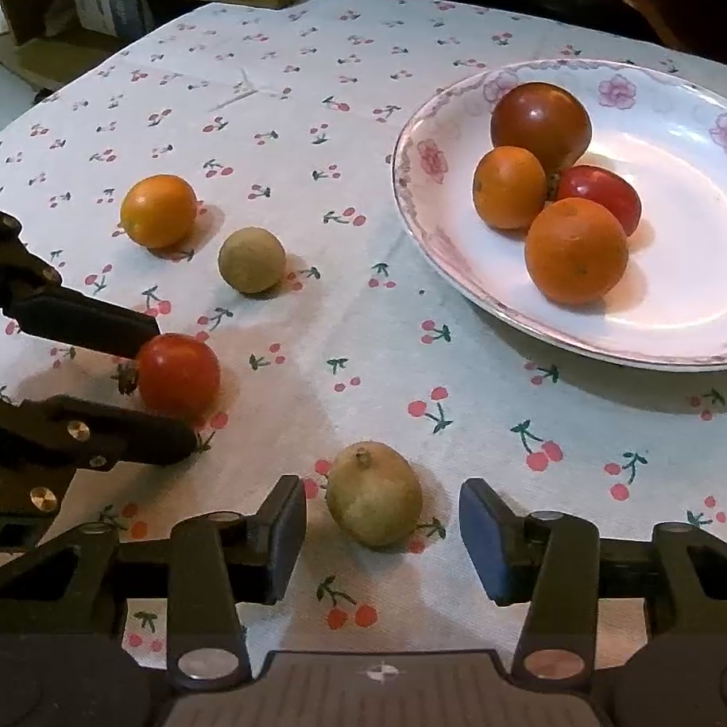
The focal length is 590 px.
Suppose the camera were aimed squarely at the tan round fruit at 373,493. Which way, right or left, should it pan to center the red tomato at 176,375?

left

Which side of the tan round fruit at 373,493 needs a block so the red tomato at 176,375 can't slide sideways into it, right or left, from the camera's view?

left

Suppose the image is a map with north at the top. Is the tan round fruit at 373,493 north of the red tomato at 176,375?

no

